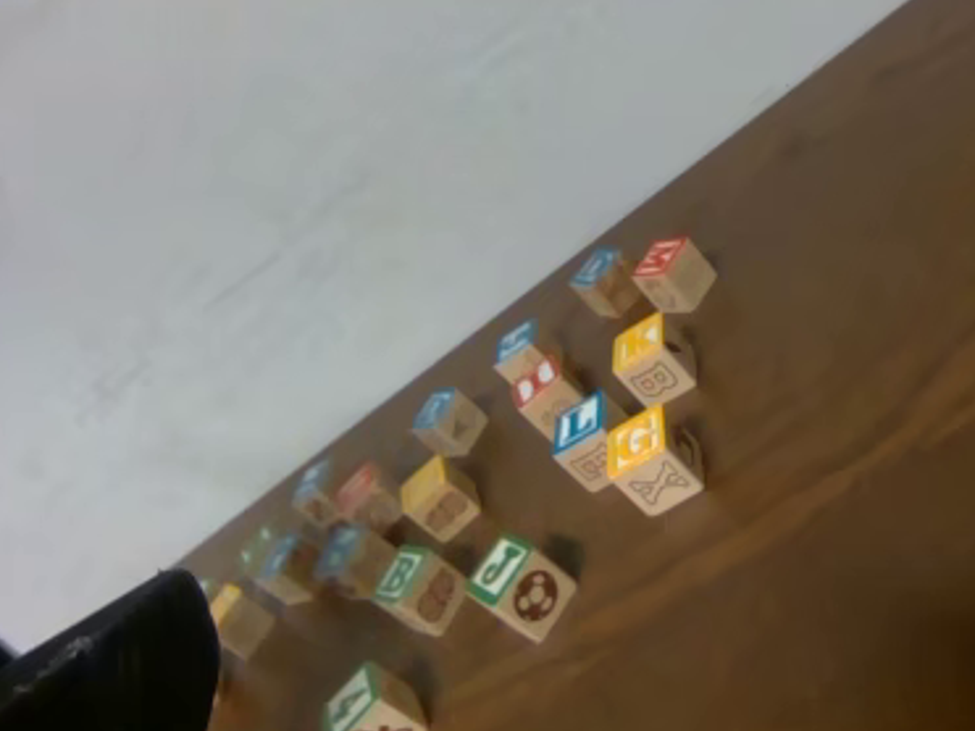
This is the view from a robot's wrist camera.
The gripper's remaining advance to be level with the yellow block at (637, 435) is 0.237 metres.
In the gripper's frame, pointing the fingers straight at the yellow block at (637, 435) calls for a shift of 0.008 metres right and 0.129 metres down.
